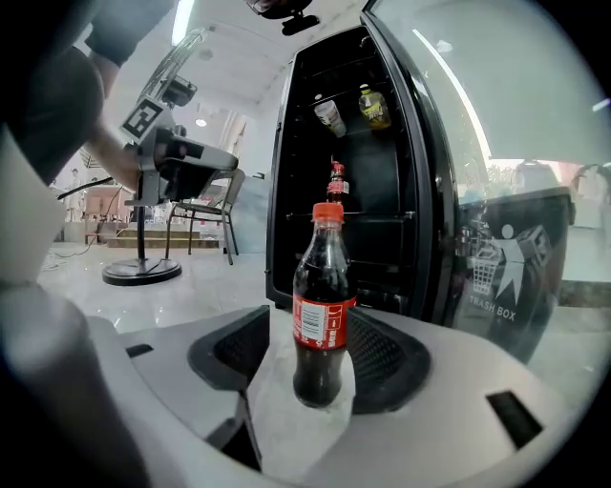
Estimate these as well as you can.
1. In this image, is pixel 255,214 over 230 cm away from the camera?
No
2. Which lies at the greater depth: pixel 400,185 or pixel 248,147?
Pixel 248,147
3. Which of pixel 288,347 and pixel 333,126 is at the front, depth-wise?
Pixel 288,347
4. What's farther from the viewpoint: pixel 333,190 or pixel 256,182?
Pixel 256,182
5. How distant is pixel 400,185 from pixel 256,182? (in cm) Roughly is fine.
Approximately 148 cm
